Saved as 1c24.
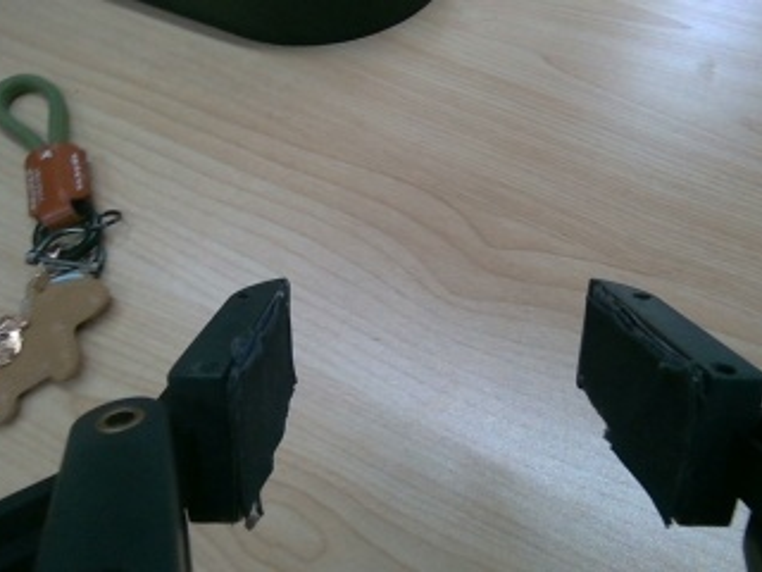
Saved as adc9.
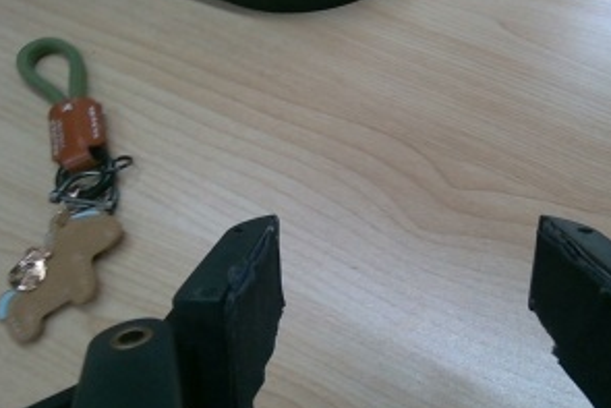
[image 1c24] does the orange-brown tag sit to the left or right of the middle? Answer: left
